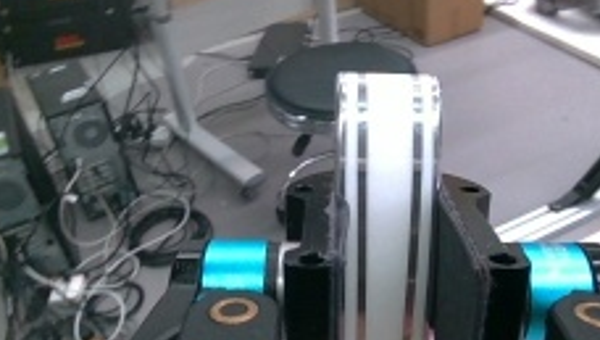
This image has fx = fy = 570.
how far apart the slim white post at (388, 143) and the spot at pixel (575, 67)
In m, please. A rough figure will do. Use a full sentence.
The distance separating the slim white post at (388, 143) and the spot at pixel (575, 67) is roughly 2.2 m.
Of the spot at pixel (251, 75) and the slim white post at (388, 143), which one is farther from the camera? Use a full sentence.
Of the slim white post at (388, 143) and the spot at pixel (251, 75), the more remote from the camera is the spot at pixel (251, 75).
Assess if the spot at pixel (377, 193) is at a larger distance from the camera than the spot at pixel (103, 212).
Nope.
Estimate depth: the spot at pixel (22, 183). In m, please. A rough figure will do. Use a full sentence.
From the lens, the spot at pixel (22, 183) is about 1.3 m away.
How far does the spot at pixel (482, 130) lie from the point of view of this shot? In m, please. A rough figure will do. Use a full sentence.
Relative to the camera, the spot at pixel (482, 130) sits at a depth of 1.8 m.
Of the two, the spot at pixel (575, 67) and the spot at pixel (93, 264), which is closest to the camera? Use a full sentence.
Comparing how far the spot at pixel (575, 67) and the spot at pixel (93, 264) are from the camera, the nearer is the spot at pixel (93, 264).
Not the pixel distance, the real one: how far is the spot at pixel (93, 264) from the spot at pixel (482, 130)? In m, please. A rough figure will do. Use a full sentence.
The distance separating the spot at pixel (93, 264) and the spot at pixel (482, 130) is roughly 1.2 m.
